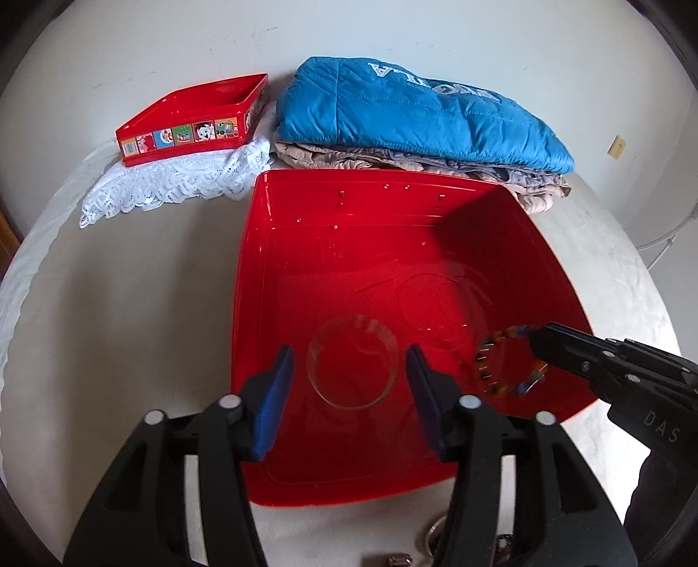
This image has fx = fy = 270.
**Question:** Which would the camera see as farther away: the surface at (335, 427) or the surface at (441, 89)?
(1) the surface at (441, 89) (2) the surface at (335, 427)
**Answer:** (1)

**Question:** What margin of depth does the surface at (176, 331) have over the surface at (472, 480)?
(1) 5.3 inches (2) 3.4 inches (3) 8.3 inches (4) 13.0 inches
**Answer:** (1)

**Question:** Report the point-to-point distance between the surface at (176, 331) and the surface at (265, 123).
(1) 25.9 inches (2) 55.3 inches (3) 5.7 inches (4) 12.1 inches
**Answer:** (4)

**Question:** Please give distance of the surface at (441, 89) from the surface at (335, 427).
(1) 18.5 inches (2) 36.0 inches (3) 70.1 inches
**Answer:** (1)

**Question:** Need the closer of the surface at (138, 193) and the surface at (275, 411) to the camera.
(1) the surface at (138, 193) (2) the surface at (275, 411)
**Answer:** (2)

